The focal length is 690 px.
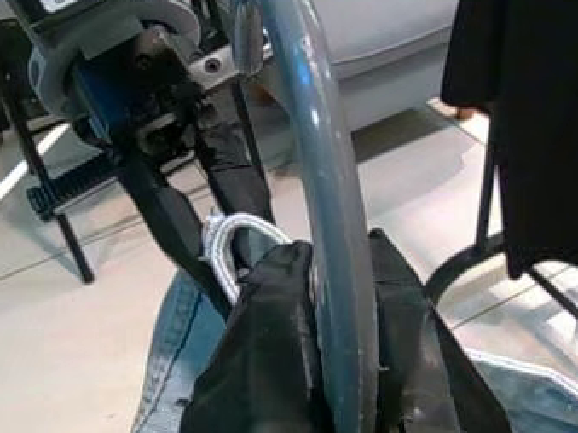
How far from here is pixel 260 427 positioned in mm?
64

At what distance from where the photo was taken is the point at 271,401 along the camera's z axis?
6.6 centimetres

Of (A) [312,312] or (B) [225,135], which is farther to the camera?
(B) [225,135]

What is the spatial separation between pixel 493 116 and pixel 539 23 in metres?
0.12

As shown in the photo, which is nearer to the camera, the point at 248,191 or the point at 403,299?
the point at 403,299

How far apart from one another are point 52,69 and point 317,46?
0.17 meters

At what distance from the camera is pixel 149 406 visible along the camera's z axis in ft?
0.64

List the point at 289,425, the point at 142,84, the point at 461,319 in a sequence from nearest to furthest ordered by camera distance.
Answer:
the point at 289,425 < the point at 142,84 < the point at 461,319

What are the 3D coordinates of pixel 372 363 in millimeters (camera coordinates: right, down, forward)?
(8, 14, 66)

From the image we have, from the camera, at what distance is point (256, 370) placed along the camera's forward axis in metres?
0.07

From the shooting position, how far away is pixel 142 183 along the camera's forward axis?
0.708ft

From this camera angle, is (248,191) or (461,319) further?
(461,319)

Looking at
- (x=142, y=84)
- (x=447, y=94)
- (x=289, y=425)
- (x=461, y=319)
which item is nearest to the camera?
(x=289, y=425)

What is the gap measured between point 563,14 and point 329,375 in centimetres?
67.6

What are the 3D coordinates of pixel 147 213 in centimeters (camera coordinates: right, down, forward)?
(-4.5, -0.1, 21.5)

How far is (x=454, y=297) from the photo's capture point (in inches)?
41.20

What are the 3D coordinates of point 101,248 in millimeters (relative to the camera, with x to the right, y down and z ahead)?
(-331, 55, 1205)

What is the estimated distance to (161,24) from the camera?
220mm

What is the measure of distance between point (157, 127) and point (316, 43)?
6.19 inches

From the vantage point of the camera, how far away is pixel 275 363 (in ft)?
0.23

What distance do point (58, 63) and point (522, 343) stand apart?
89.5cm

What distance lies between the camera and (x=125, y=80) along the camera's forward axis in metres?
0.22

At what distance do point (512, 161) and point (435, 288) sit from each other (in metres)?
0.26
